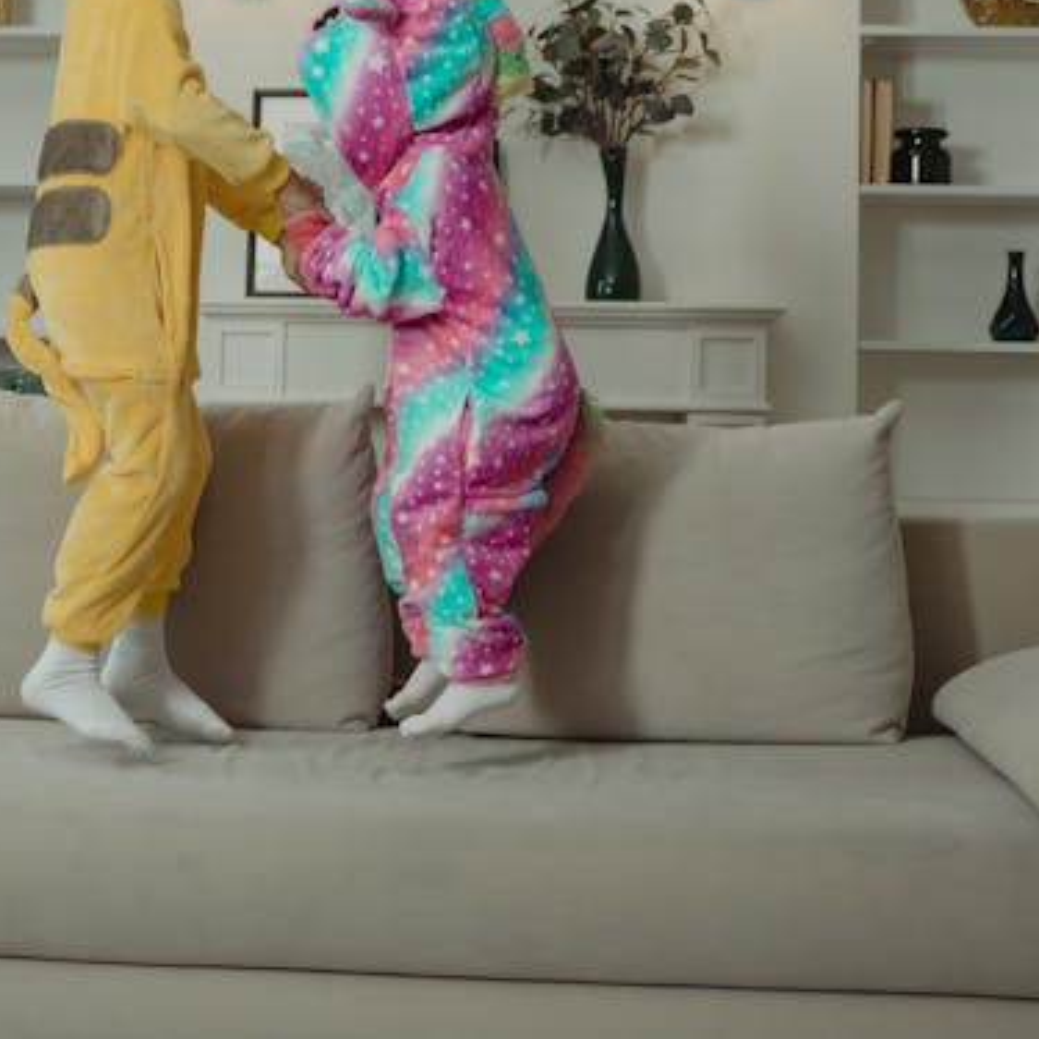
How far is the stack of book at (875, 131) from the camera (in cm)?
461.7
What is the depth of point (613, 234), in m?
4.492
